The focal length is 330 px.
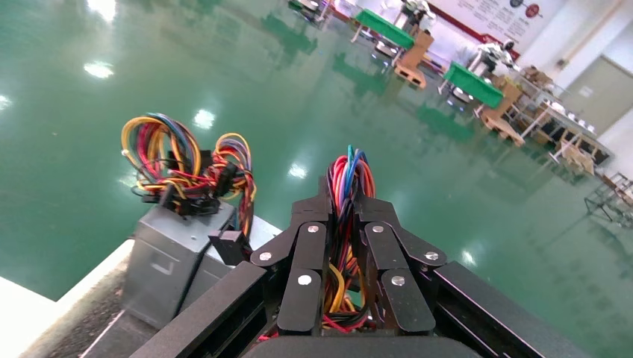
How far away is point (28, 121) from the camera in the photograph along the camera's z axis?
1473mm

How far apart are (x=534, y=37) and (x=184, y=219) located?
284.14 inches

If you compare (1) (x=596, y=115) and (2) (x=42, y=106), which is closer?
(2) (x=42, y=106)

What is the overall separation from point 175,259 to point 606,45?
24.658 feet

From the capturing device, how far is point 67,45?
197.8 cm

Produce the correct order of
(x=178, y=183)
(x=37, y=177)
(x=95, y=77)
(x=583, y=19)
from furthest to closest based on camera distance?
(x=583, y=19), (x=95, y=77), (x=37, y=177), (x=178, y=183)

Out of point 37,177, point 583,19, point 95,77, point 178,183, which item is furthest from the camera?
point 583,19

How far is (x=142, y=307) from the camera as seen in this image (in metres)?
0.362

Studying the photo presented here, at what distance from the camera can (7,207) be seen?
1.176 m

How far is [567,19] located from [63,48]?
7105 millimetres

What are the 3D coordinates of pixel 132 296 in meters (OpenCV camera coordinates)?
(-0.205, 0.126, 0.356)

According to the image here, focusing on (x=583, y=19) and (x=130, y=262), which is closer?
(x=130, y=262)

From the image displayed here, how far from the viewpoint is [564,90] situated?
5.856m

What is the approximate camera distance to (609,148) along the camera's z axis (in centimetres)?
564.5

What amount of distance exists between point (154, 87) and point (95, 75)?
0.320m

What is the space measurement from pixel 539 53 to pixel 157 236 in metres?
7.374

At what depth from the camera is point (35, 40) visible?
1.875 meters

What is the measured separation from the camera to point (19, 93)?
5.127 feet

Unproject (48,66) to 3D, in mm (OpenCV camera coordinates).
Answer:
(-1492, -640, 1782)

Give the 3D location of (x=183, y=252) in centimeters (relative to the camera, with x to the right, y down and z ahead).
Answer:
(-13.0, 6.7, 31.0)

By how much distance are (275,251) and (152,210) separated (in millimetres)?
264

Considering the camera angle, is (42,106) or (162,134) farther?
(42,106)

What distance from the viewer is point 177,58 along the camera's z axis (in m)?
2.418
